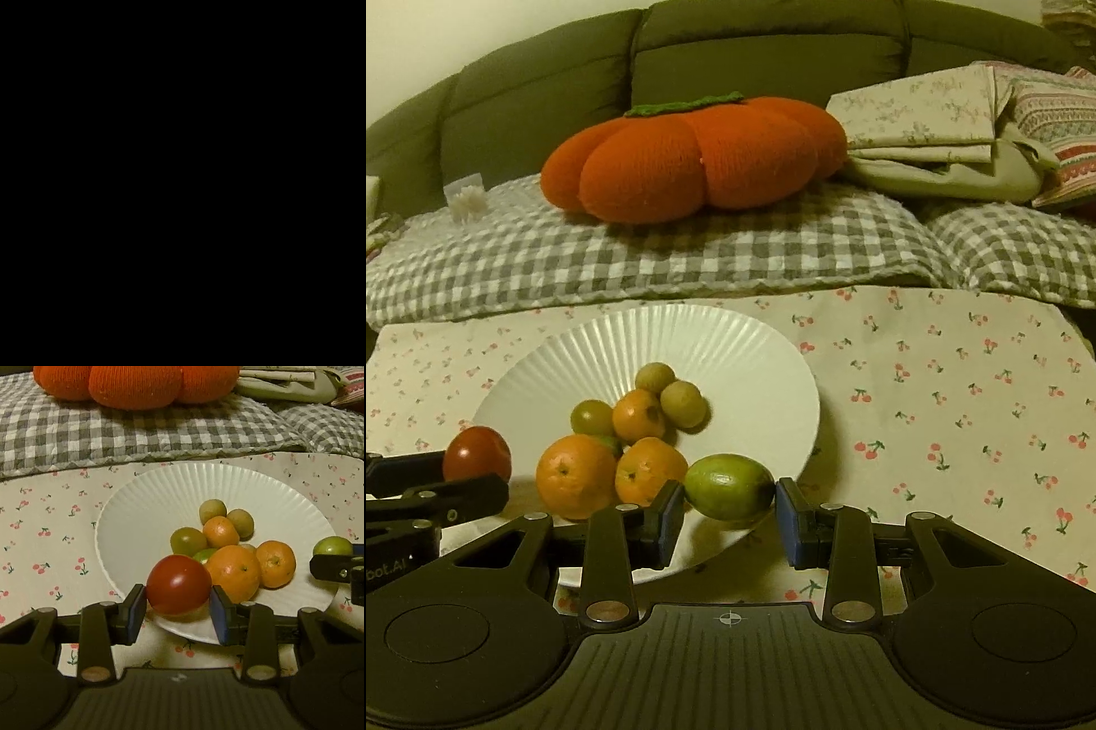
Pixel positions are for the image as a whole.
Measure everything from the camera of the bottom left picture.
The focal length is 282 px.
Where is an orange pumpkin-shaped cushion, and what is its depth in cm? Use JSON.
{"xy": [136, 370], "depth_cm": 32.5}
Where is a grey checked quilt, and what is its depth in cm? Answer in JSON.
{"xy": [68, 437], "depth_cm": 34.6}
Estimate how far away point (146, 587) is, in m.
0.153
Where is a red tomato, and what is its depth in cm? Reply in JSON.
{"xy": [179, 589], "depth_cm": 14.4}
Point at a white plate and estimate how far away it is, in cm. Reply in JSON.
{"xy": [144, 505], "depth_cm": 26.7}
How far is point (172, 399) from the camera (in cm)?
37.1
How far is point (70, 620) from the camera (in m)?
0.098
